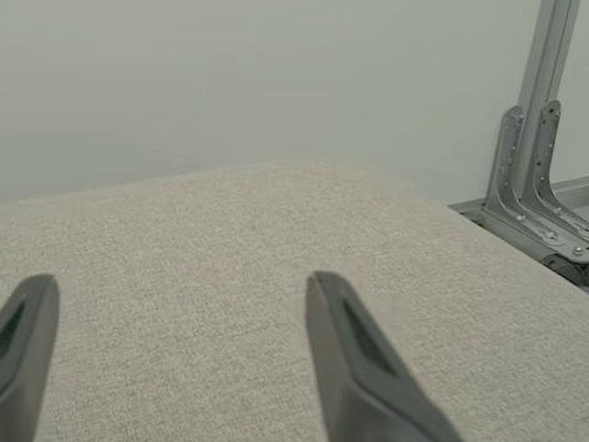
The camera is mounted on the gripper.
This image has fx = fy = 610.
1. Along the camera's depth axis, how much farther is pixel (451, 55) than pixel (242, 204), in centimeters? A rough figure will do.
52 cm
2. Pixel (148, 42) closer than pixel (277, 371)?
No
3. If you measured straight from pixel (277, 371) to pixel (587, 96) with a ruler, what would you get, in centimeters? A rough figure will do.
100 cm
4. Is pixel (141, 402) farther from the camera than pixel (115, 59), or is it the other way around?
Pixel (115, 59)
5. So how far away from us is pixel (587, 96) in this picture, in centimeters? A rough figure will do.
112 cm
